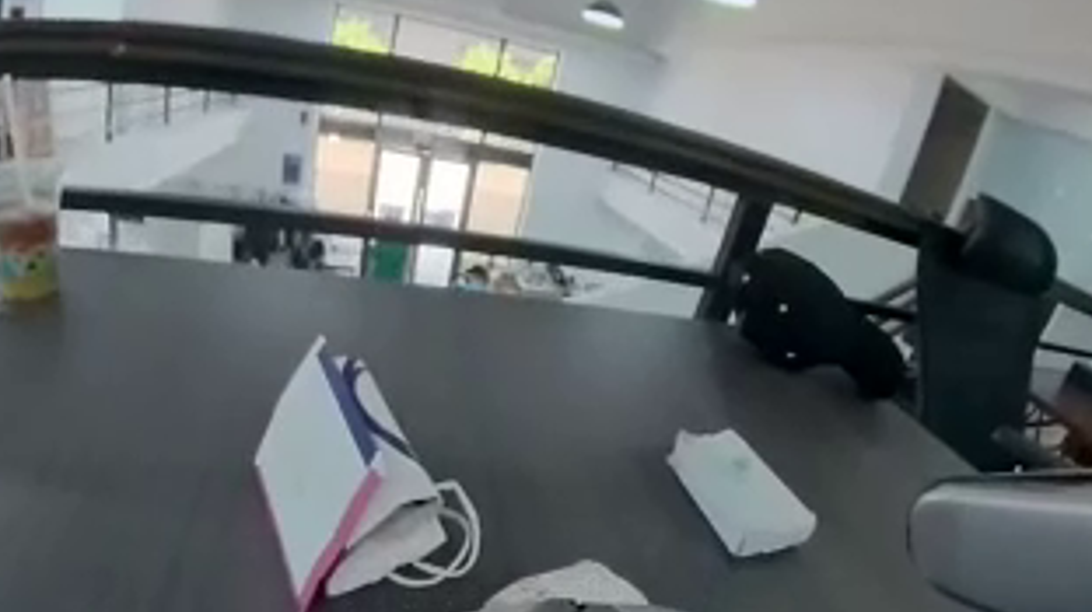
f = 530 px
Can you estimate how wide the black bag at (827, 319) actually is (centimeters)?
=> 12.3 centimeters
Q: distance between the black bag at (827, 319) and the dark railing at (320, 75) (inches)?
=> 27.9 inches
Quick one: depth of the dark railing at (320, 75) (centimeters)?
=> 57.2 centimeters
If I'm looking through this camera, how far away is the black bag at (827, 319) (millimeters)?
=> 647 millimeters
